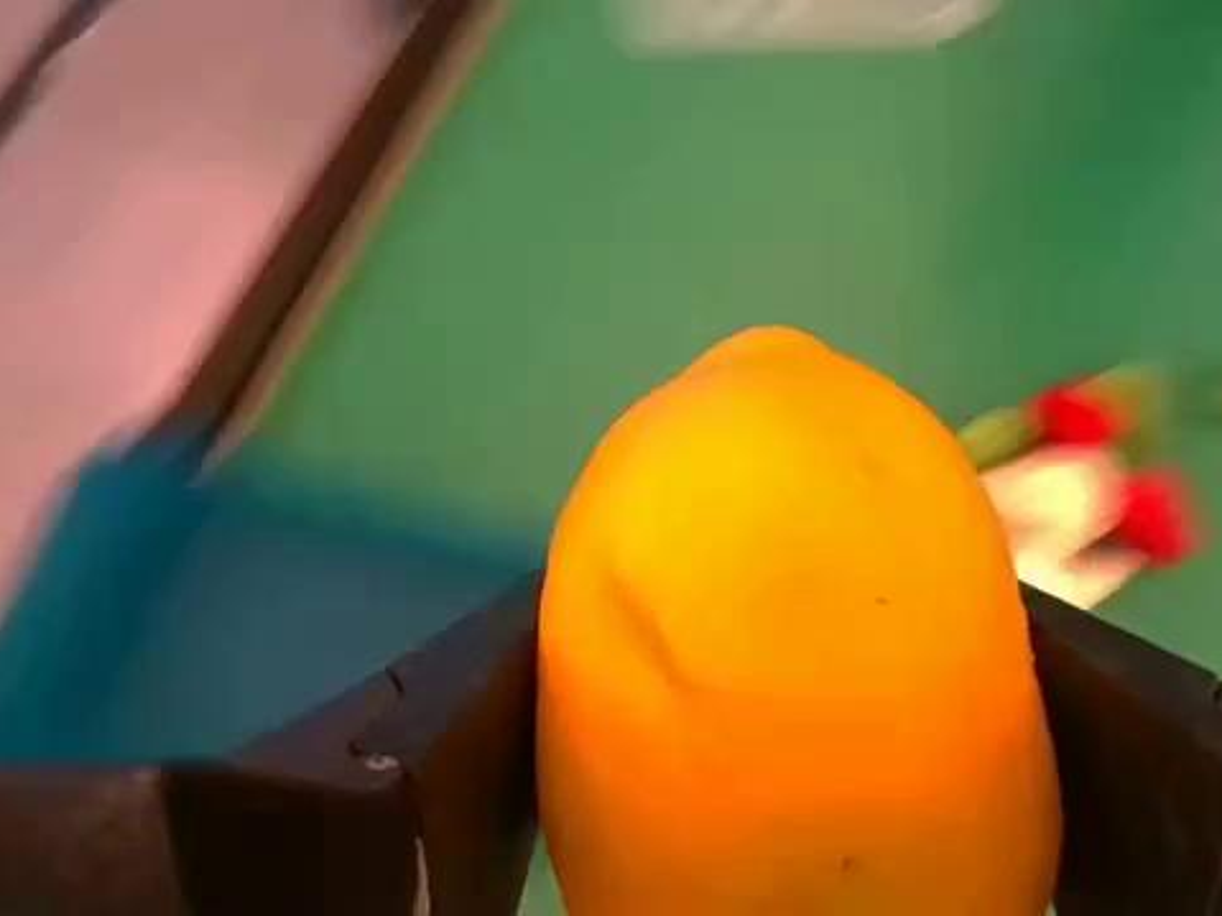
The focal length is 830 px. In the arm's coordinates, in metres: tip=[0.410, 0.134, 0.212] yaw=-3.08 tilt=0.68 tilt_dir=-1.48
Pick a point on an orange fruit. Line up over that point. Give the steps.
Orange fruit: pixel (797, 753)
Going straight down, the gripper lands at: (774, 608)
Offset right in the image ≈ -0.001 m
Offset up in the image ≈ -0.018 m
Image right, in the arm's axes = (cos(yaw), sin(yaw)) = (cos(-3.08), sin(-3.08)) = (-0.998, -0.062)
Image up, in the arm's axes = (-sin(yaw), cos(yaw)) = (0.062, -0.998)
Move = offset right × image right + offset up × image up = -0.001 × (-0.998, -0.062) + (-0.018) × (0.062, -0.998) = (0.000, 0.018) m
Target = tip + move = (0.410, 0.134) + (0.000, 0.018) = (0.410, 0.152) m
Distance to move = √(0.000² + 0.018²) = 0.018 m
Lined up before the move (within 0.02 m)? 0.018 < 0.02, so yes
